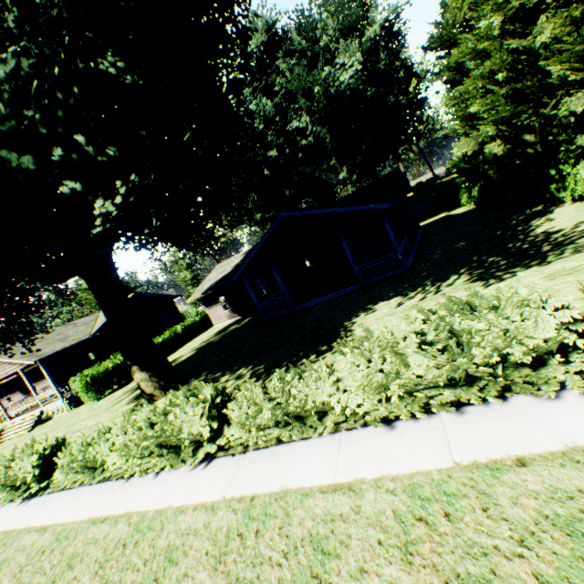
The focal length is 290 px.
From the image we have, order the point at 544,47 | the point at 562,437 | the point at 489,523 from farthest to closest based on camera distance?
the point at 544,47 → the point at 562,437 → the point at 489,523

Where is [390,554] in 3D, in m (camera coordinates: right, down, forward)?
(1.09, 2.92, 3.25)

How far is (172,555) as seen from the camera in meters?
4.62

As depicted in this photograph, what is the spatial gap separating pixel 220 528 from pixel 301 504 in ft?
4.74

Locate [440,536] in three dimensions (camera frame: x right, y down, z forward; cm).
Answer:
(162, 267, 319)

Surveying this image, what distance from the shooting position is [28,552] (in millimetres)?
6539

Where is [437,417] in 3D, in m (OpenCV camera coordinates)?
(2.40, 2.07, 4.82)

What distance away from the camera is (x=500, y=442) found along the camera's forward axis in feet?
12.8

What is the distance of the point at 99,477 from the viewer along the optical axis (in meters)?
8.27

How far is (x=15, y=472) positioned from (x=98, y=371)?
41.0 ft

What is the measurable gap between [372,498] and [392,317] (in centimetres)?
700

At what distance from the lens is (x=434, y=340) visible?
5176 millimetres

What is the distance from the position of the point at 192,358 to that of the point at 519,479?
62.8ft

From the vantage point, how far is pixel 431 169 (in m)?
66.1

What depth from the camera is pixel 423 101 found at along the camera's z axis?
2339 inches

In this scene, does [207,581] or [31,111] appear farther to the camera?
[31,111]

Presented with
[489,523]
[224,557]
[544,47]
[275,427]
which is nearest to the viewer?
[489,523]

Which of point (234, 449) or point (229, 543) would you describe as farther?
point (234, 449)

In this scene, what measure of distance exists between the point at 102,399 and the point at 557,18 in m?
31.6

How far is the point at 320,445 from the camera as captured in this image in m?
5.47

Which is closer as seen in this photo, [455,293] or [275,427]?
[275,427]

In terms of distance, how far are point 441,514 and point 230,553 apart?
9.72 ft

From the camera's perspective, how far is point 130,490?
7.07 metres
